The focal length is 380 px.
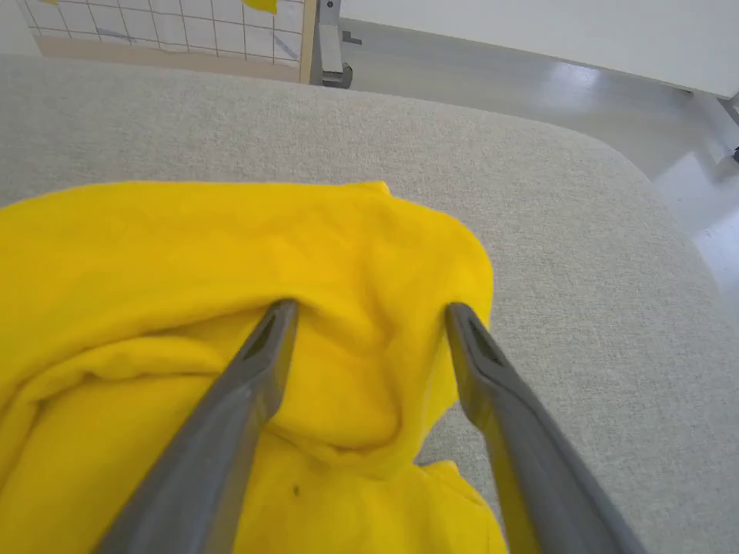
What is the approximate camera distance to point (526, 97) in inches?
39.19

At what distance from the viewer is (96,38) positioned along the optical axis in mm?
600

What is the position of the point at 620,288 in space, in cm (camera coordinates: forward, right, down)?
(22.6, 14.8, 0.7)

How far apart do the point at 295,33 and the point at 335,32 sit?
0.228 metres

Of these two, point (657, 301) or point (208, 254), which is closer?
point (208, 254)

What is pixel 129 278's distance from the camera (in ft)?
0.395

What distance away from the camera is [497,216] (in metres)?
0.232

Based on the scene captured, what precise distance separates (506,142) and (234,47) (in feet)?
1.886

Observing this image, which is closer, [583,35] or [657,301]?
[657,301]

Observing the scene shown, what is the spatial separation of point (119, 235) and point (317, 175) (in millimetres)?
110

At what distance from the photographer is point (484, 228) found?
0.728ft

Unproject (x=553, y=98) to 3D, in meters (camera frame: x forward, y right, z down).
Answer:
(1.005, 0.488, -0.473)

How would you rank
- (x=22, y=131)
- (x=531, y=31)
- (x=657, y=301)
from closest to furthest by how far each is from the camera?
(x=22, y=131), (x=657, y=301), (x=531, y=31)

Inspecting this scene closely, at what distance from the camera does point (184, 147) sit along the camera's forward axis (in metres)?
0.200

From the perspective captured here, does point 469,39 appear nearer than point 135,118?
No

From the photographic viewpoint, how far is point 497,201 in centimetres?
24.0

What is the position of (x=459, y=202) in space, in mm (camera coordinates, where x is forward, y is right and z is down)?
(230, 55, -45)

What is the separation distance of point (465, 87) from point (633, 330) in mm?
900

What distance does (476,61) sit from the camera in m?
0.948

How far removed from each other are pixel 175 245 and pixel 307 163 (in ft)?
0.355

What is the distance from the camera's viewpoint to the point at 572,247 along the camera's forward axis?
235 millimetres

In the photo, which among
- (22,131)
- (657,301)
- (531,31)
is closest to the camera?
(22,131)

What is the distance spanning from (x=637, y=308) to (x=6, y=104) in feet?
1.203
